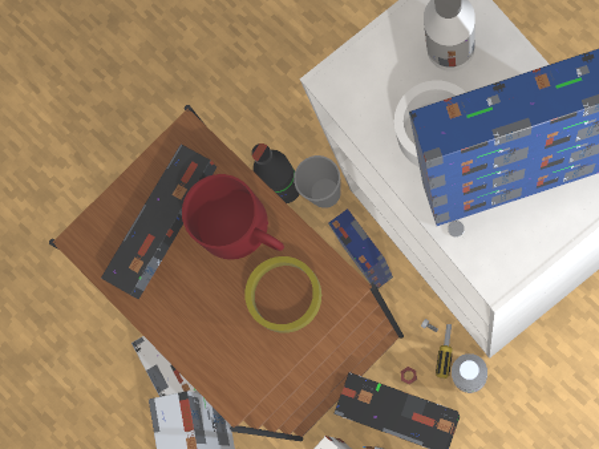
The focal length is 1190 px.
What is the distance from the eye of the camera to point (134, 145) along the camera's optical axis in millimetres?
2136

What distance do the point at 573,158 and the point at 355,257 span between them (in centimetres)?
60.6

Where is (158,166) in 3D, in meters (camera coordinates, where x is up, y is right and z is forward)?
(0.073, -0.178, 1.527)

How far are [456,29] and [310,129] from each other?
0.776m

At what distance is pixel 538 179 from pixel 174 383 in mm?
852

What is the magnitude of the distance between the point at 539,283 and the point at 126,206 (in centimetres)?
52.9

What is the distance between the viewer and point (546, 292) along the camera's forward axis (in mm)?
1650

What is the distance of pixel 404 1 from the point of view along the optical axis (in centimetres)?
147.5

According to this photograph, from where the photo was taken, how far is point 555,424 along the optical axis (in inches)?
76.07

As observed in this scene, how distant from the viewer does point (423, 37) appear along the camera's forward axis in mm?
1463

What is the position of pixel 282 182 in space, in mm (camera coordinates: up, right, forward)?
(68, -28, 1946)

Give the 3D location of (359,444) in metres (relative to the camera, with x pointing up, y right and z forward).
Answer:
(-0.367, 0.099, 1.973)

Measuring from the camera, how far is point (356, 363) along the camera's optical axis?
185.3cm

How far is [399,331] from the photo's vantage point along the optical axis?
190.3cm

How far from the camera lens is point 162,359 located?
1.980 meters

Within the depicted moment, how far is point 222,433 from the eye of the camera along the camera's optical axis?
1.929 meters
